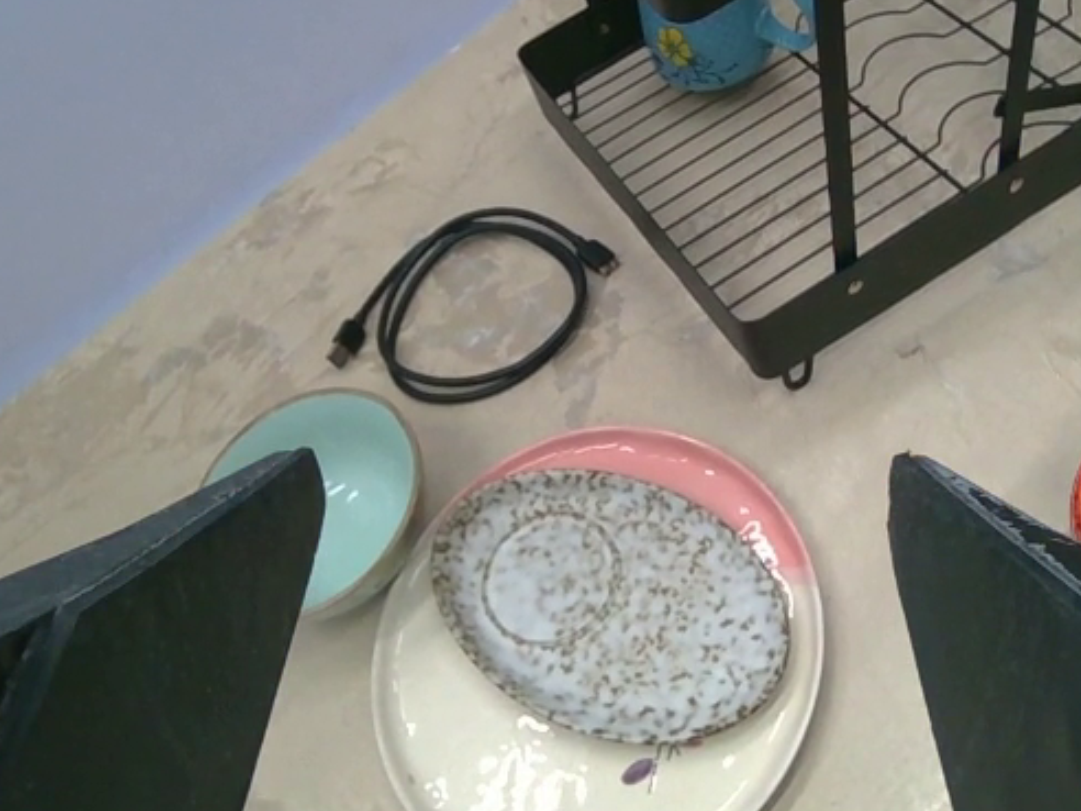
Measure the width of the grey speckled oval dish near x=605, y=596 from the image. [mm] That'd be about 113 millimetres.
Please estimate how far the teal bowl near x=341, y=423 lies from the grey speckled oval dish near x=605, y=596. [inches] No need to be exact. It comes to 6 inches.
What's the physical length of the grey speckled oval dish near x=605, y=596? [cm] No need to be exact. Approximately 17 centimetres.
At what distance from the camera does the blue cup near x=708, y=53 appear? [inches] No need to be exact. About 23 inches.
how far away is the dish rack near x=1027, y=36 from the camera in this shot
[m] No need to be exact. About 0.39 metres from the camera.
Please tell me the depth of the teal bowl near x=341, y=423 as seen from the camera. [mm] 480 millimetres from the camera.
